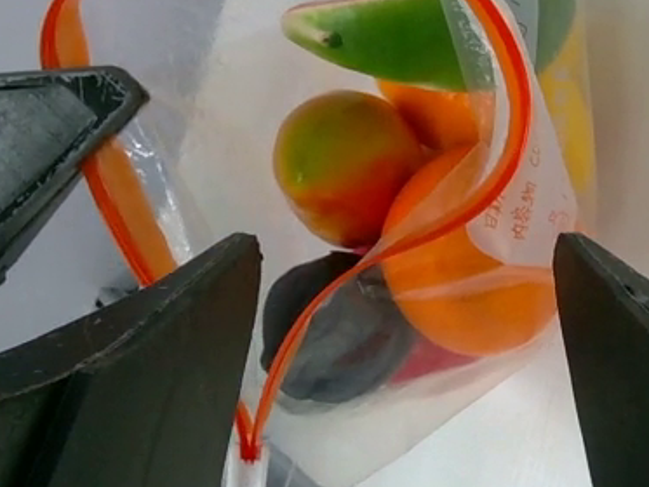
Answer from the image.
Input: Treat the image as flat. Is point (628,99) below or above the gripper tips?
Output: Above
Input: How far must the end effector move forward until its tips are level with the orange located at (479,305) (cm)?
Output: About 2.2 cm
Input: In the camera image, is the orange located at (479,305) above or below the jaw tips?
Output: Below
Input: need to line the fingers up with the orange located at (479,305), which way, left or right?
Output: Right
